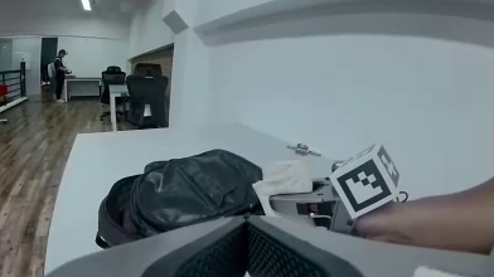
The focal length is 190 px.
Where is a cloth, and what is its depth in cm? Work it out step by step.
Location: (286, 179)
Edge pixels: (258, 199), (308, 166)
Size in the image = sqrt((308 - 258)^2 + (199 - 166)^2) = 60 px
True size ≈ 10.1 cm
Distance = focal length * true size / size in the image = 190 * 10.1 / 60 = 32.0 cm
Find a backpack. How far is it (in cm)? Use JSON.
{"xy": [182, 193], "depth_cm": 38.0}
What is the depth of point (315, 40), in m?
0.877
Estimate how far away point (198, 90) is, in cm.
174.0
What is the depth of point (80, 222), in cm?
29.5
